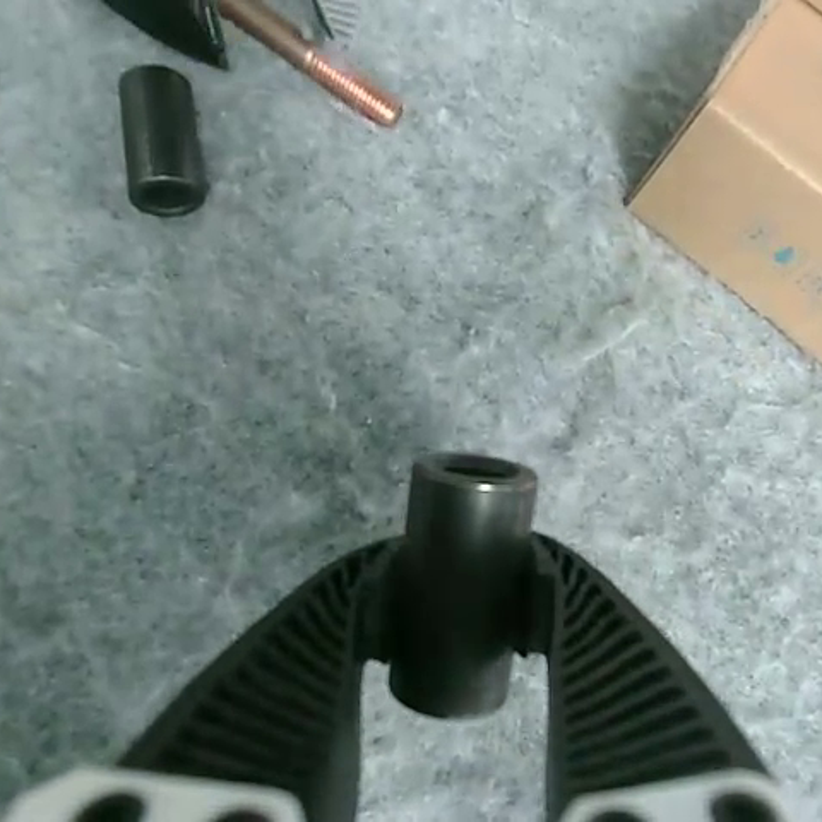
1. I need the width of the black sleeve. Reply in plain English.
Side to side, the width of the black sleeve is about 2.2 centimetres.
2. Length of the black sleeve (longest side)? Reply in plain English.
The longest visible dimension of the black sleeve is 4.0 centimetres.
